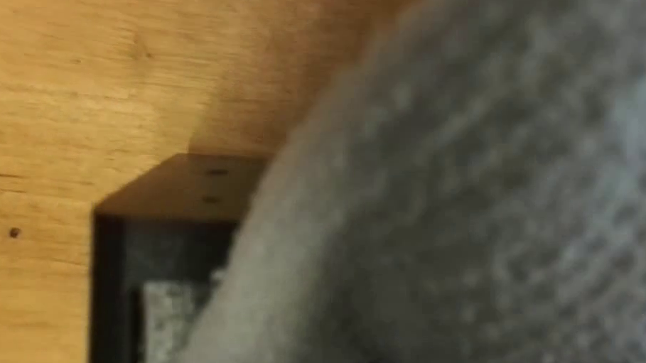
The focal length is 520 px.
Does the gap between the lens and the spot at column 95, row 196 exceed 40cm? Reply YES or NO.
NO

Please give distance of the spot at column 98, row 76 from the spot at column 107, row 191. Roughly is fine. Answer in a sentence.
They're about 5cm apart.

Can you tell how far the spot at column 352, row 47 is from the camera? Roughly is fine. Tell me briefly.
Maybe 22cm.

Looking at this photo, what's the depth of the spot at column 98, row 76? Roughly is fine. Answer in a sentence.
It's about 21cm away.

